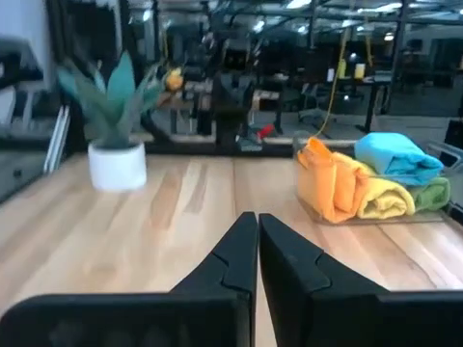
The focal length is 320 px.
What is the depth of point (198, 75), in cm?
57.2
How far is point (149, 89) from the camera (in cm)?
56.6
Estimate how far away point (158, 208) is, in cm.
50.6
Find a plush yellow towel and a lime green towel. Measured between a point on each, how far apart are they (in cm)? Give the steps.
Plush yellow towel: at (389, 200), depth ≈ 48.0 cm
Lime green towel: at (429, 193), depth ≈ 50.0 cm
Gap across the image ≈ 7.6 cm
Depth gap = 50.0 - 48.0 = 2.0 cm
Total distance = sqrt(gap across the image^2 + depth gap^2) = sqrt(7.6^2 + 2.0^2) = 7.9 cm
